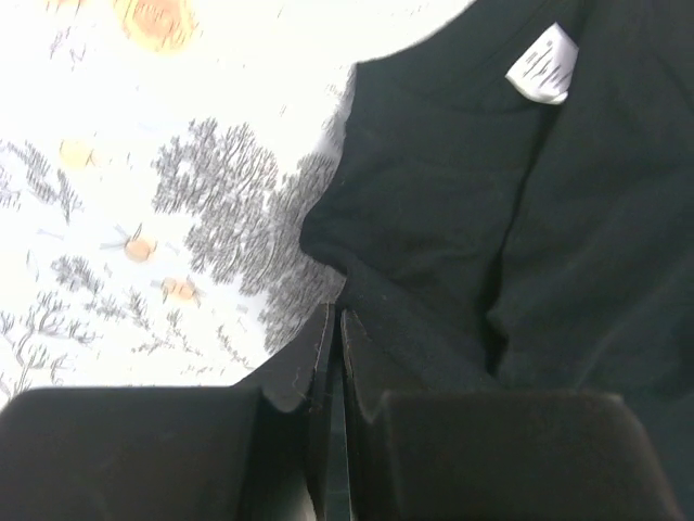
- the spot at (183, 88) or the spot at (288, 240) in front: The spot at (183, 88).
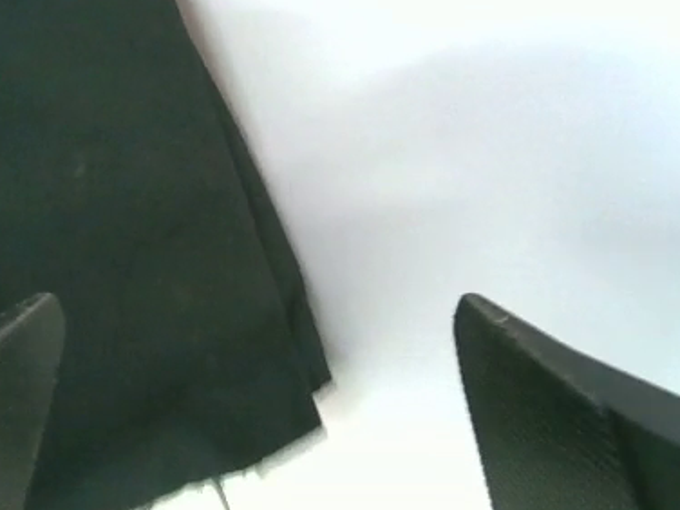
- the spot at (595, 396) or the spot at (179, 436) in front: The spot at (595, 396).
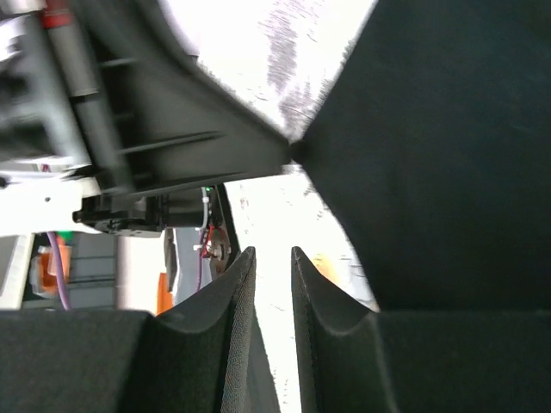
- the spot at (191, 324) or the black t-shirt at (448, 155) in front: The spot at (191, 324).
